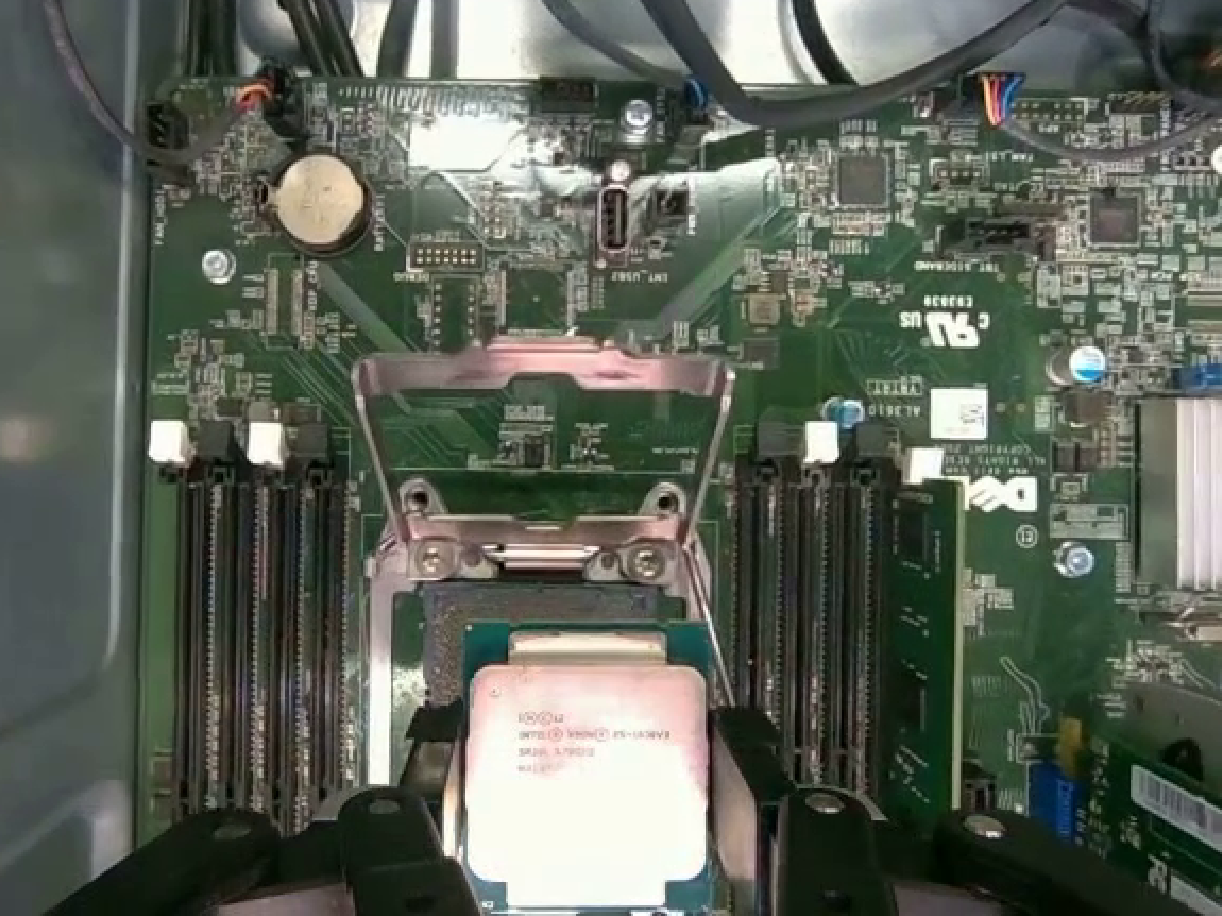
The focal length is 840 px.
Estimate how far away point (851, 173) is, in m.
0.19
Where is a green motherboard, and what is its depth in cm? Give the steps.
Location: (904, 279)
Opposite edges: (158, 456), (1138, 456)
Size in the image = 1138 - 158 = 980 px
Real size ≈ 21.7 cm
Distance = focal length × real size / size in the image = 840 × 21.7 / 980 = 18.6 cm
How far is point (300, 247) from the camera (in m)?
0.19
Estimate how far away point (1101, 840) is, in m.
0.17
